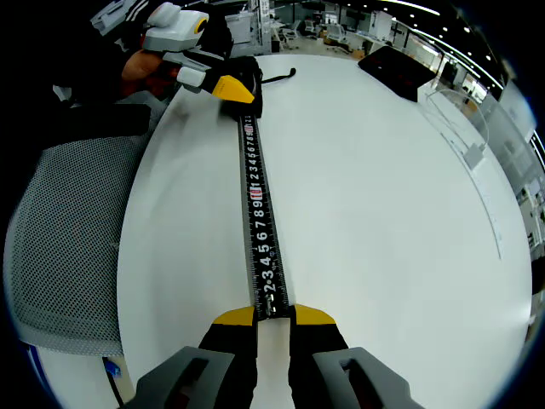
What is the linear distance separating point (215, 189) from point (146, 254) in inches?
3.85

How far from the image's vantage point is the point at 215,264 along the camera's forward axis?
0.456 ft

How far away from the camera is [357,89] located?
10.11 inches

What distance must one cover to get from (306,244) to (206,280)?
87 mm

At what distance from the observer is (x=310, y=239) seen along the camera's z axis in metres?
0.145

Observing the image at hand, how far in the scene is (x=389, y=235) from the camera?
0.142m

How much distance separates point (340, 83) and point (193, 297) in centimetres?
40.6

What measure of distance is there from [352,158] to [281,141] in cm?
8.3

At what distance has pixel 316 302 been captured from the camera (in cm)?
12.4

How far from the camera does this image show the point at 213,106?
23.9cm

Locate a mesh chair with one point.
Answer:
(60, 256)

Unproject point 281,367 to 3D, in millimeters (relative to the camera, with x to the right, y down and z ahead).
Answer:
(5, 115, 102)

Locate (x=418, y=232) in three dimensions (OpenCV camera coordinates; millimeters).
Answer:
(148, 16, 141)

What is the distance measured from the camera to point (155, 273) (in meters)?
0.135

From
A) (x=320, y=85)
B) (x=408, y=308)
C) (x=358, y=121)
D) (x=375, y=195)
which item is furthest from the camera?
(x=320, y=85)

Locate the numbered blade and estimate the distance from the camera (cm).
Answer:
(257, 214), 14.9 cm

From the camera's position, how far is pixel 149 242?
14.8 cm

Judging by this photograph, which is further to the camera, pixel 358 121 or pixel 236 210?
pixel 358 121

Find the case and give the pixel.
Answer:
[248,83]

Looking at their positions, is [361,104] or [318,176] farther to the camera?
[361,104]
